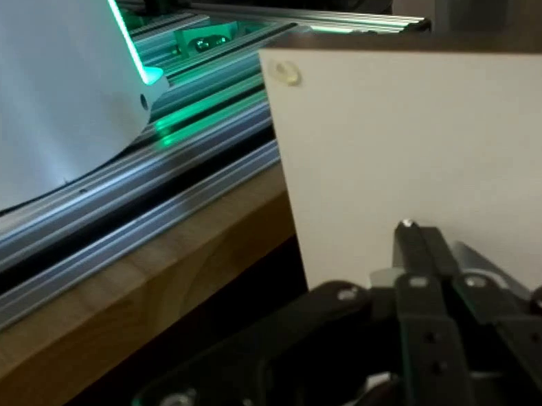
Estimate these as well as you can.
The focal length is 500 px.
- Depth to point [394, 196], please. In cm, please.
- Approx. 16.5 centimetres.
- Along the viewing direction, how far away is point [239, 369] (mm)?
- Approx. 95 millimetres.
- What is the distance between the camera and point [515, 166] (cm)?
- Approx. 13.6 centimetres.
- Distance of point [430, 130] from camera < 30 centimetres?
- Yes.
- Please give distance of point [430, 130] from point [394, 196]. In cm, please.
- Approx. 2.8 centimetres.
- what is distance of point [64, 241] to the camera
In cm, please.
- Approx. 22.5 centimetres.
